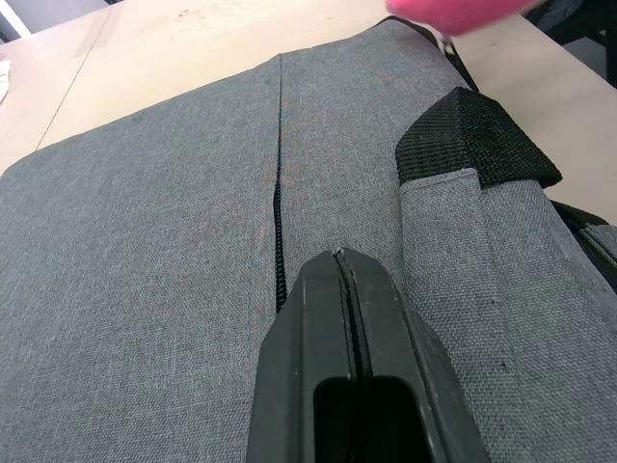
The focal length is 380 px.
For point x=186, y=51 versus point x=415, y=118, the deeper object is point x=186, y=51.
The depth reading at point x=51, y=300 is 12.4 centimeters.
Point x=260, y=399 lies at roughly 5.9 centimeters from the camera.
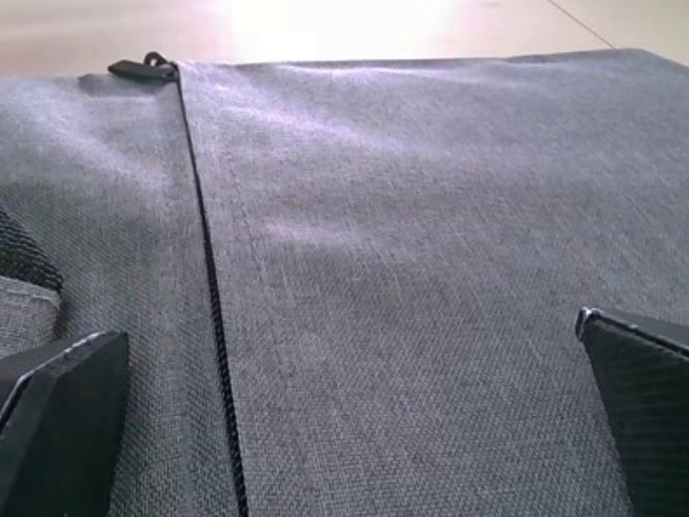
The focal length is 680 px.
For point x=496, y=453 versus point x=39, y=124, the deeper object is point x=39, y=124.
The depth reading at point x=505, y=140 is 18.5 centimeters.
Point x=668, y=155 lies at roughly 18.5 centimeters from the camera.
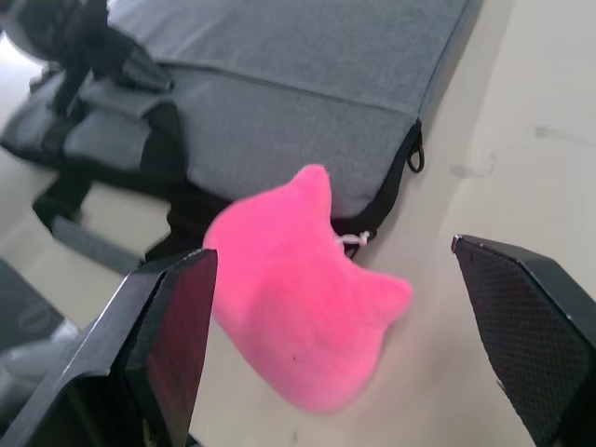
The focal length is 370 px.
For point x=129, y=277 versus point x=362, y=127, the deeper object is point x=362, y=127.
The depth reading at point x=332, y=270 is 15.0 centimeters.
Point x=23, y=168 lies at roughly 37.8 centimeters from the camera.
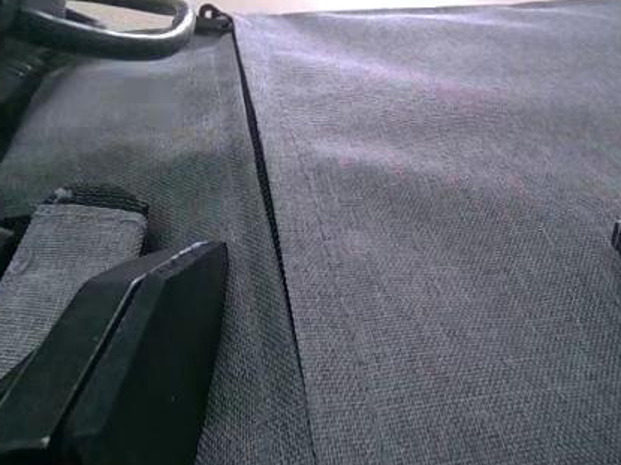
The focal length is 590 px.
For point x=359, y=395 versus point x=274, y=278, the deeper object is point x=274, y=278.
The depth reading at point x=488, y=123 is 13.8 centimeters.
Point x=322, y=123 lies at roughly 13.9 centimeters from the camera.
